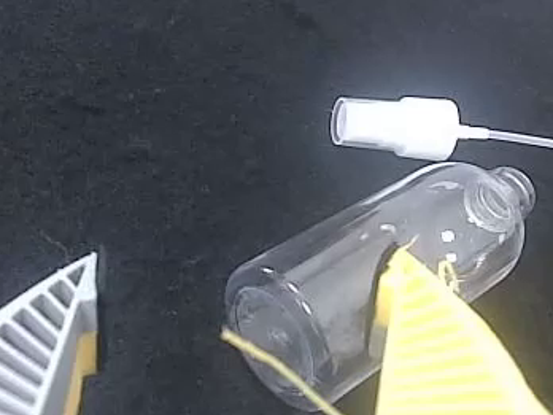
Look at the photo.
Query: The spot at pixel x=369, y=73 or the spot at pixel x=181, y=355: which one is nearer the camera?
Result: The spot at pixel x=181, y=355, it seems.
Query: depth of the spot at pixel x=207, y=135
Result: It's about 250 mm away.
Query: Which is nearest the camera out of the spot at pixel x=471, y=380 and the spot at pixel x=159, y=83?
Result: Should be the spot at pixel x=471, y=380.
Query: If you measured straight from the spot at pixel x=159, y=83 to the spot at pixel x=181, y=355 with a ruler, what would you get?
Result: My estimate is 102 mm.
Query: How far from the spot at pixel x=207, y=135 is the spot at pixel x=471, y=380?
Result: It comes to 160 mm.
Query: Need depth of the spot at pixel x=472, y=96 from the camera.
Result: The camera is 309 mm from the spot at pixel x=472, y=96.
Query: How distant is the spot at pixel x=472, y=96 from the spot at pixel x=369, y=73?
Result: It comes to 46 mm.
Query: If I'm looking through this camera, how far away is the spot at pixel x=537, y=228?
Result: Somewhere near 279 mm.
